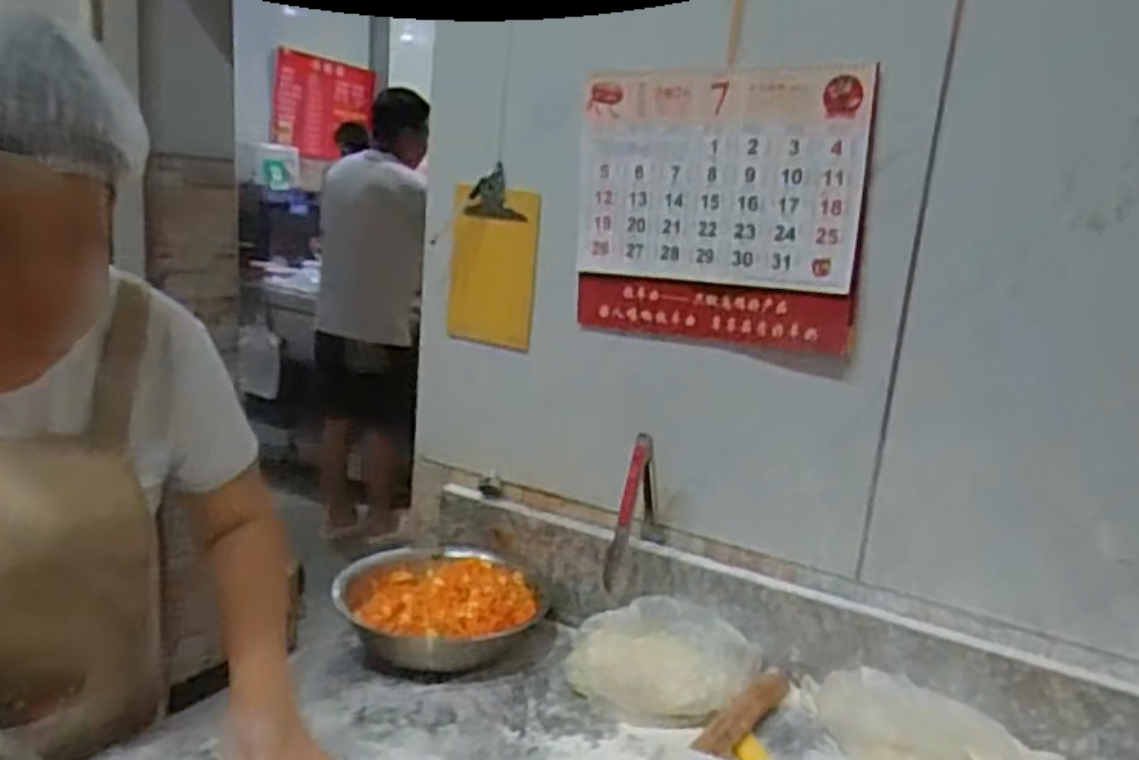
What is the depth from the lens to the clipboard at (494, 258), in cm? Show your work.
Edge pixels: (508, 188), (497, 348)
Real span across the line of sight ≈ 21.9 cm
Span in pixels = √((508 − 497)² + (348 − 188)²) = 160 px
Focal length ≈ 900 px
Distance = focal length × real span ÷ span in pixels = 900 × 21.9 ÷ 160 = 123.2 cm
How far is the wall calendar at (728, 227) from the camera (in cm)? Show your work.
Edge pixels: (579, 210), (864, 210)
Real span across the line of sight ≈ 33.5 cm
Span in pixels = 864 − 579 = 285 px
Distance = focal length × real span ÷ span in pixels = 900 × 33.5 ÷ 285 = 105.8 cm
